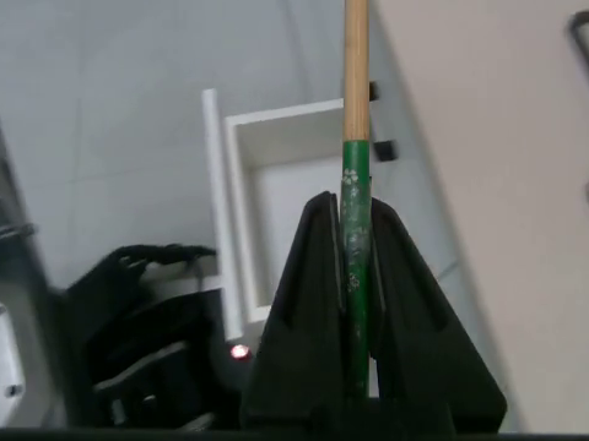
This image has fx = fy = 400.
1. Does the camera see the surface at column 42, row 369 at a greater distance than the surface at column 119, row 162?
no
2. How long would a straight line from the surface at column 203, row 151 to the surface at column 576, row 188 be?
109.5cm
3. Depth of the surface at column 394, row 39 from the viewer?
33.0cm
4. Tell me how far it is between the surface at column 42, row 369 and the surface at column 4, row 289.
7.1cm
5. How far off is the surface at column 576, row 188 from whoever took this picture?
27.7cm
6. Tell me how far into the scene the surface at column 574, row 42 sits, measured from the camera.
32.8cm
